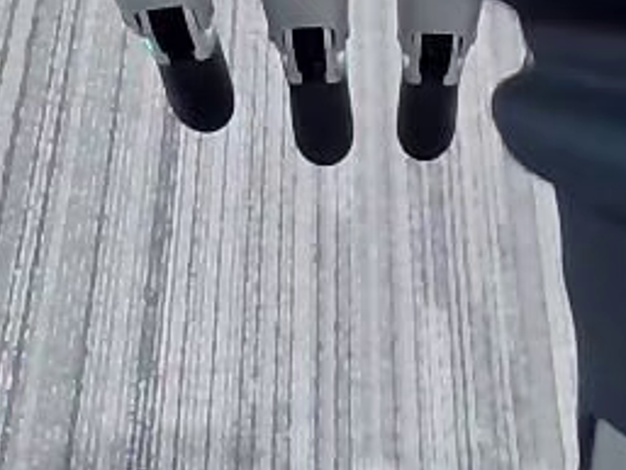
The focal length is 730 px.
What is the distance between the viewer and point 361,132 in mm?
427

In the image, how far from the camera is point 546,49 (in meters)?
0.059

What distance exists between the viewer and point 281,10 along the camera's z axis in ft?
0.482

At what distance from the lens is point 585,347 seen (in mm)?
65

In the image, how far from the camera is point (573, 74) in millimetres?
57

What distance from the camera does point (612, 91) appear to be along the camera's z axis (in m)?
0.054
